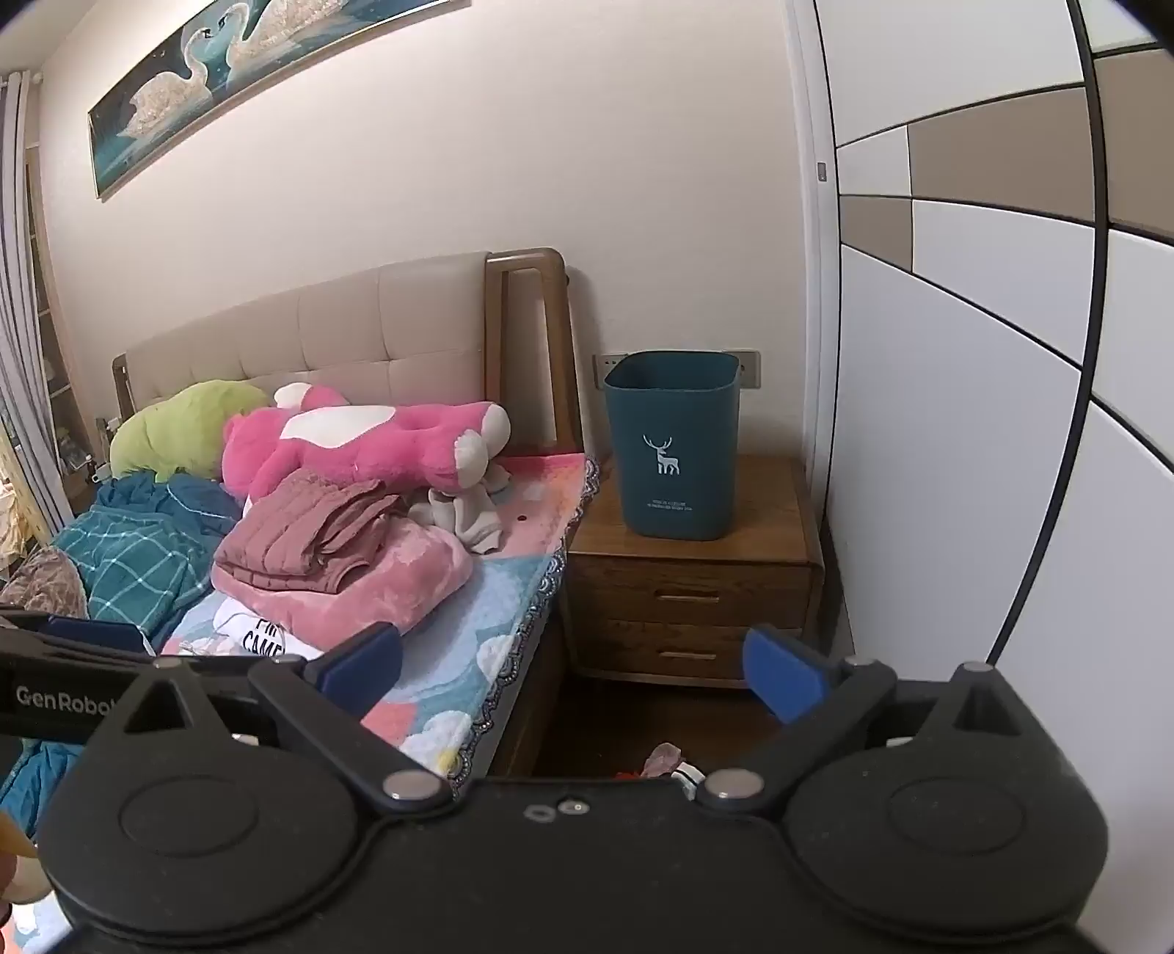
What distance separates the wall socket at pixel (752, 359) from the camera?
About 107.9 cm.

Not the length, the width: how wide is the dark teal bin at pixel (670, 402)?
About 20.3 cm.

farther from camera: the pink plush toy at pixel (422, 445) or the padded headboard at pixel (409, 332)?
The padded headboard.

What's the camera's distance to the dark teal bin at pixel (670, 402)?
About 79.8 cm.

